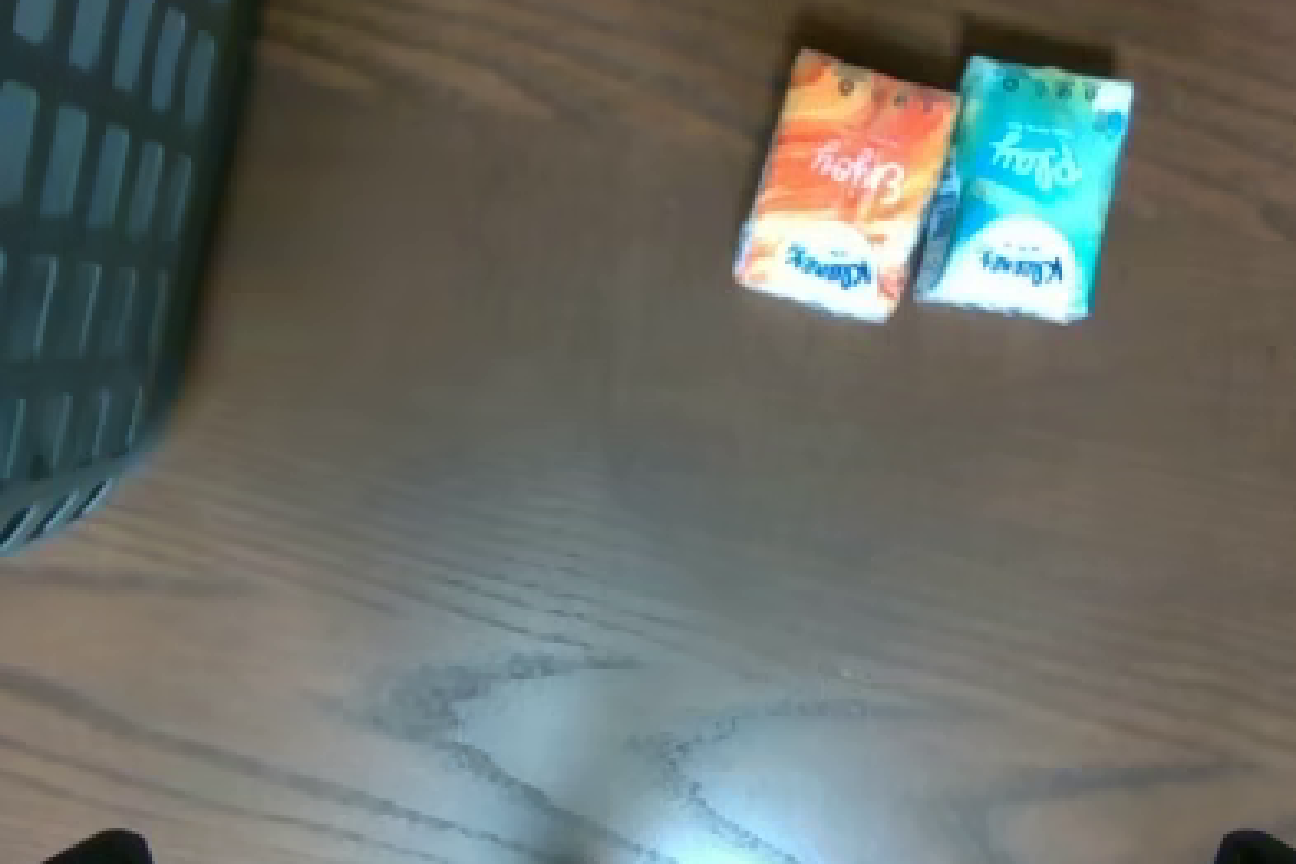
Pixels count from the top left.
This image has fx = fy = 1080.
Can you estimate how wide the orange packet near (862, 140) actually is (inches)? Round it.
2
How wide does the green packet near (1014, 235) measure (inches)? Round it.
2
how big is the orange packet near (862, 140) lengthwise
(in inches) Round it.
3
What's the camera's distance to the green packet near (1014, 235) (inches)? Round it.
13
